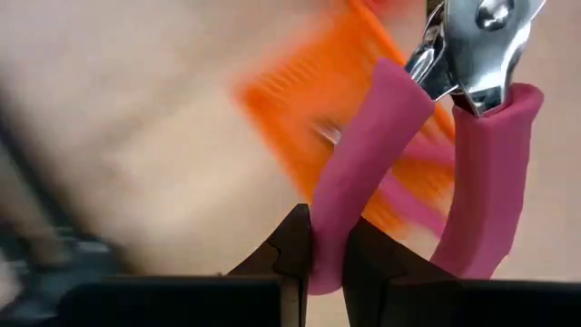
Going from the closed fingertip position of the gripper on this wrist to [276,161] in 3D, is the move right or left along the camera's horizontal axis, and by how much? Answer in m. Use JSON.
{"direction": "left", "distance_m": 0.025}

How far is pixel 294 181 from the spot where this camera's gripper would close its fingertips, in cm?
15.7

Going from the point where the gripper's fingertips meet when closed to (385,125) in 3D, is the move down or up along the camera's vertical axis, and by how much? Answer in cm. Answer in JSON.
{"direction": "up", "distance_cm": 3.0}

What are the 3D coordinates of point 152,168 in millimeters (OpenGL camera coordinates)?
(-133, -2, -275)

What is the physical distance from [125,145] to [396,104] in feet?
0.895

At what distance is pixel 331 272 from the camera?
0.288 ft

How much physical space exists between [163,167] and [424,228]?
0.793 ft

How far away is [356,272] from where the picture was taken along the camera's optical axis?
74mm

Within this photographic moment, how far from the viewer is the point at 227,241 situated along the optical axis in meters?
0.270

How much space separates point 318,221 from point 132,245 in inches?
9.95

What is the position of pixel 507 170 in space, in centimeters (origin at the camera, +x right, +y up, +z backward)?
(6.6, -0.1, -8.9)

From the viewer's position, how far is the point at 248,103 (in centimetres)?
27.1

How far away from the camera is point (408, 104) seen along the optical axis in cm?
7.8

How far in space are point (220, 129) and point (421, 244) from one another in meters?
0.208

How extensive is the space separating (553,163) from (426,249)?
0.132 meters

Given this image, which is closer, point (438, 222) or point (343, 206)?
point (343, 206)

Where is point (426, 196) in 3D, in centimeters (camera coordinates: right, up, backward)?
(11.4, -2.6, -25.2)

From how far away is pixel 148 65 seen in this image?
10.94 inches

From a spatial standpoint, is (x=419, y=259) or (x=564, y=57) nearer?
(x=419, y=259)

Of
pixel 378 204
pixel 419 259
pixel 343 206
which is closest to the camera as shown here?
pixel 419 259

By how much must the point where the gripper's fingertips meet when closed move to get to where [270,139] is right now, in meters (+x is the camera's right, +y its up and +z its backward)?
(-0.030, 0.044, -0.159)

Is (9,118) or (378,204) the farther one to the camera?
(9,118)

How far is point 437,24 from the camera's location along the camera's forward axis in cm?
7.7

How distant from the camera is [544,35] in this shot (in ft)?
0.829

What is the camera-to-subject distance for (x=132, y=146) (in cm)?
27.7

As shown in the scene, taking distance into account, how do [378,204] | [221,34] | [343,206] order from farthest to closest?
[221,34] → [378,204] → [343,206]

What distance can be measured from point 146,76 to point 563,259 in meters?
0.406
